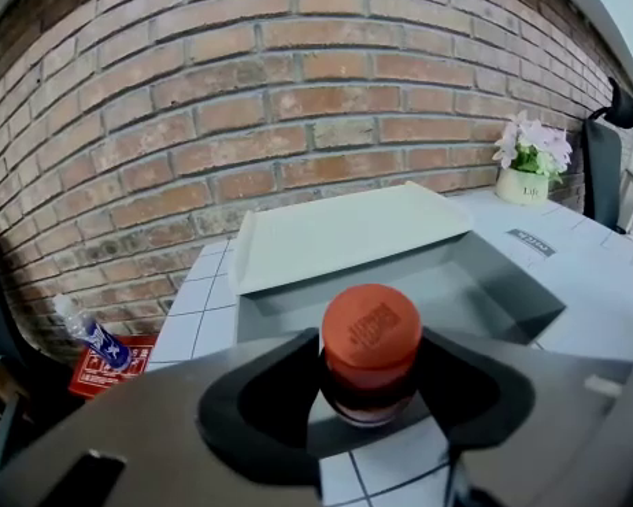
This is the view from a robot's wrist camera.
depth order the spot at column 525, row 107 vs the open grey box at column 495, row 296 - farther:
The spot at column 525, row 107
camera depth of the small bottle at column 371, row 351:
3 inches
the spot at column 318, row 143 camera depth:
13 inches
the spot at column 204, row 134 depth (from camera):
12 inches
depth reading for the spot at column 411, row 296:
8 inches
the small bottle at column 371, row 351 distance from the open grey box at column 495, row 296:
7 inches
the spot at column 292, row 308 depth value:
8 inches
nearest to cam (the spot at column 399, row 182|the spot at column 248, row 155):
The spot at column 248, row 155
